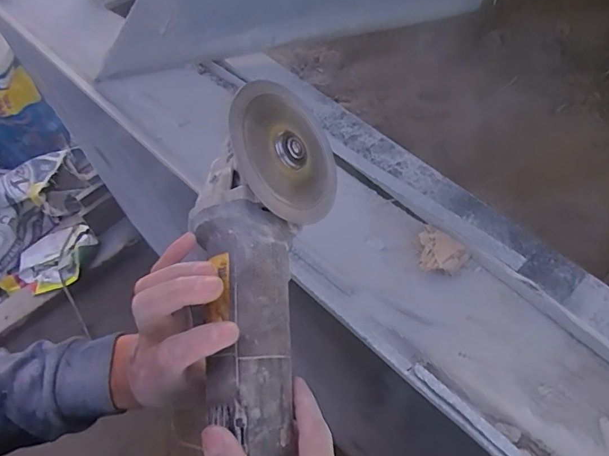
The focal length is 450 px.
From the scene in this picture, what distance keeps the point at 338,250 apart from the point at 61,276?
4.801 feet

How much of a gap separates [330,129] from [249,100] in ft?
1.318

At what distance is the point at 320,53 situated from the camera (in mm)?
862

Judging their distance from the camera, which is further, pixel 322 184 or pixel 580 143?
pixel 580 143

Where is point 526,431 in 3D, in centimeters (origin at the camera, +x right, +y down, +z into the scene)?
(21.2, 19.4, 43.0)

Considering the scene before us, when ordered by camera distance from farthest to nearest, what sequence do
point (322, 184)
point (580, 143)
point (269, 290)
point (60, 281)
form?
point (60, 281) > point (580, 143) > point (322, 184) > point (269, 290)

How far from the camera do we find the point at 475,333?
1.604 feet

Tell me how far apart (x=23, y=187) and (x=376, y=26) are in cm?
148.6

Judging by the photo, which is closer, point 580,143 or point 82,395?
point 82,395

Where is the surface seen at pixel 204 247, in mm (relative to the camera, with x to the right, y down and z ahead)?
(-72, 14, 325)

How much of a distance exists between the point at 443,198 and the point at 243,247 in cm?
36.3

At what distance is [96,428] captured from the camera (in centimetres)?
127.4

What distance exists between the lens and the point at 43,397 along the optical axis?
0.346 m

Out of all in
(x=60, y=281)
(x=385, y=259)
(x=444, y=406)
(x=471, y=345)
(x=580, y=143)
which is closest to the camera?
(x=444, y=406)

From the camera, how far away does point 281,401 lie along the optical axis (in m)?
0.276

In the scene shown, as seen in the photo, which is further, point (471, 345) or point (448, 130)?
point (448, 130)

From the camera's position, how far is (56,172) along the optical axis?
5.830 feet

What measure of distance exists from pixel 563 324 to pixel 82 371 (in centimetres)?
45.9

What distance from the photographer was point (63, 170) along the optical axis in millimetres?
1827

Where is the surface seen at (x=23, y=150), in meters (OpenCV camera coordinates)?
(-1.152, -0.323, 1.845)

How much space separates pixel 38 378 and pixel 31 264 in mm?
1609

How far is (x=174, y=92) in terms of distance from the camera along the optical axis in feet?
2.644

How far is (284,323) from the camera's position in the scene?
297 mm
